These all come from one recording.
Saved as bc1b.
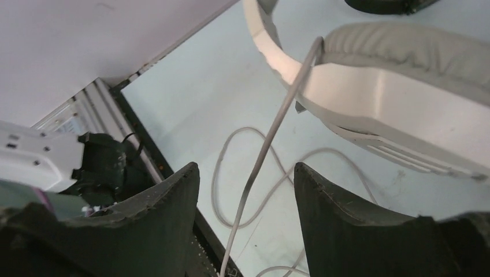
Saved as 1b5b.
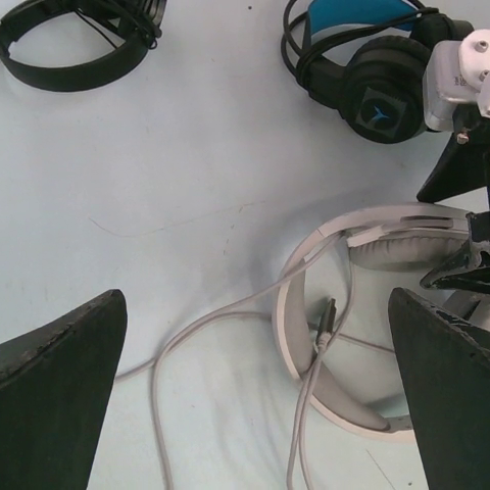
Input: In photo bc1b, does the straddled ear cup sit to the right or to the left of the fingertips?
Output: right
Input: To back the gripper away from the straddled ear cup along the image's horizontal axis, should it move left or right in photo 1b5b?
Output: left
